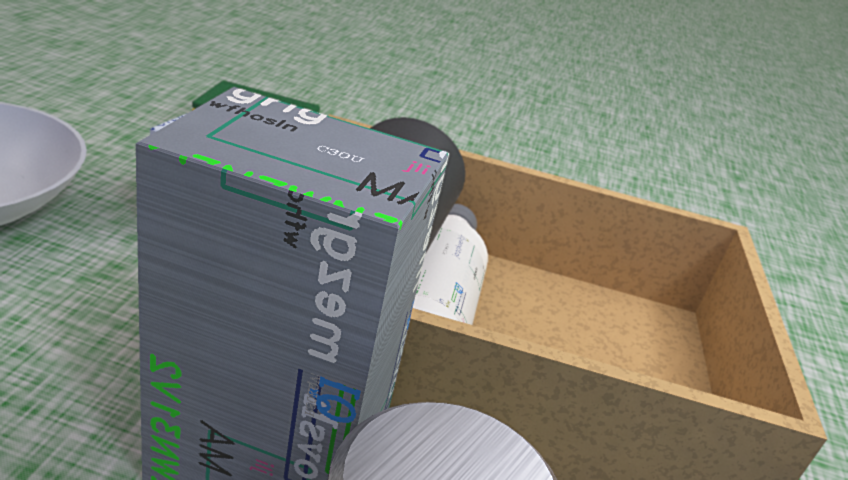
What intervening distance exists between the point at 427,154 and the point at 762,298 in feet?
0.824

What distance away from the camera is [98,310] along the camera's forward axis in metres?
0.407

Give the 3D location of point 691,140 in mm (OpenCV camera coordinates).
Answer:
(312, -116, 837)

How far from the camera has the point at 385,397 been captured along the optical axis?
0.319 m

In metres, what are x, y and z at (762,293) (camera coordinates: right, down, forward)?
(0.197, 0.031, 0.418)

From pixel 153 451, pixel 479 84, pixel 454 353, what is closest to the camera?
pixel 153 451

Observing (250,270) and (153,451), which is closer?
(250,270)

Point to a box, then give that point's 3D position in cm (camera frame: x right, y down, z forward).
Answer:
[272, 284], at (-5.2, 1.5, 24.5)

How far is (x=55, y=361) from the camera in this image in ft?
1.211

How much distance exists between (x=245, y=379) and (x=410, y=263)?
76mm

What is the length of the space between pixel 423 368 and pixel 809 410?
0.181 metres

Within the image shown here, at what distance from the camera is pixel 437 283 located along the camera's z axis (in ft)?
1.278

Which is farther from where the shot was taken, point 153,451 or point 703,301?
point 703,301

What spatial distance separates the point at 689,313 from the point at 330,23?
62.9 centimetres

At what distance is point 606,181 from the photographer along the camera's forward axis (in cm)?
69.3

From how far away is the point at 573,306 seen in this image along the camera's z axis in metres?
0.497

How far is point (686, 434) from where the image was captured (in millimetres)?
335

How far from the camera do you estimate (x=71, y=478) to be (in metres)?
0.315
